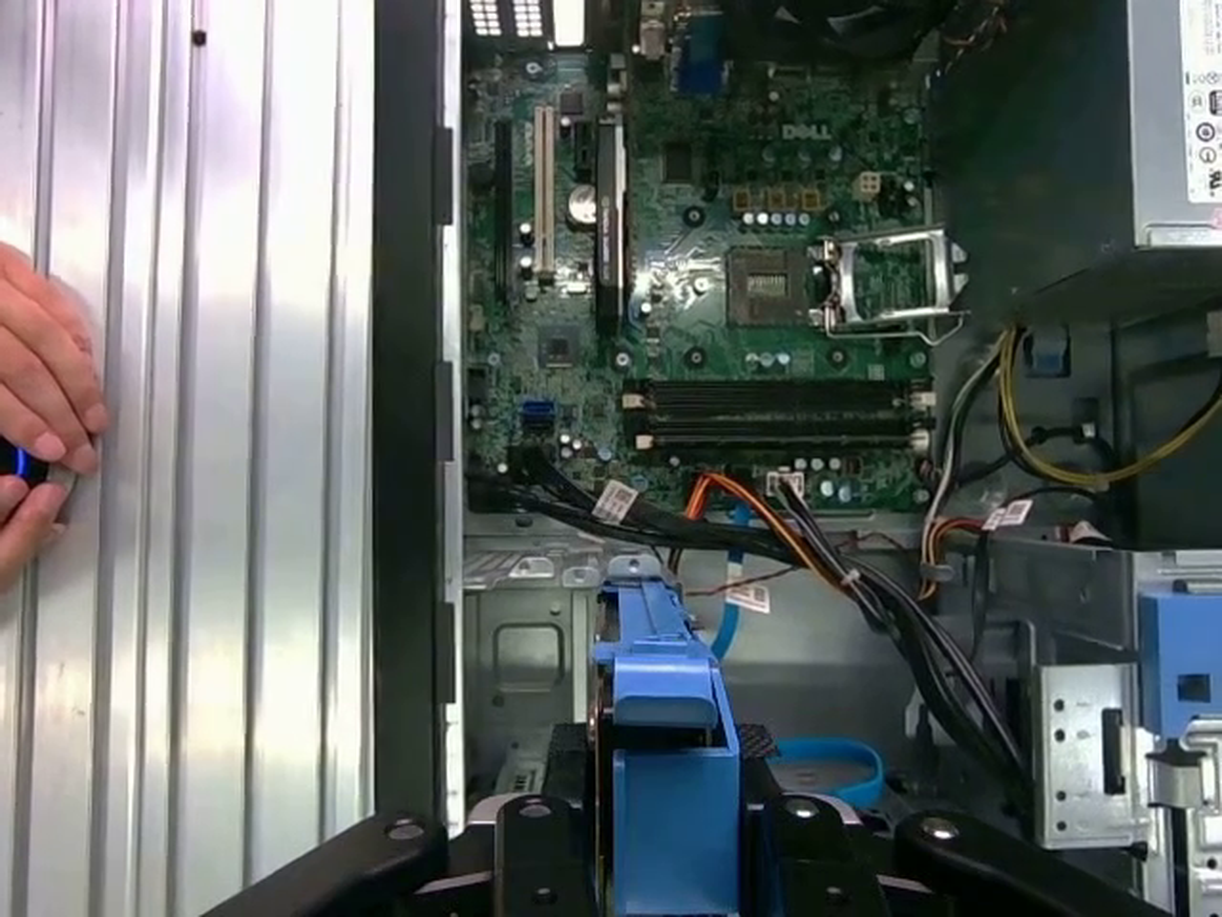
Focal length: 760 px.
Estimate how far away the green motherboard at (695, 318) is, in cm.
41.0
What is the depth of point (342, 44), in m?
0.422
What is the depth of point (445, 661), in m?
0.240
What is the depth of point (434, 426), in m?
0.239
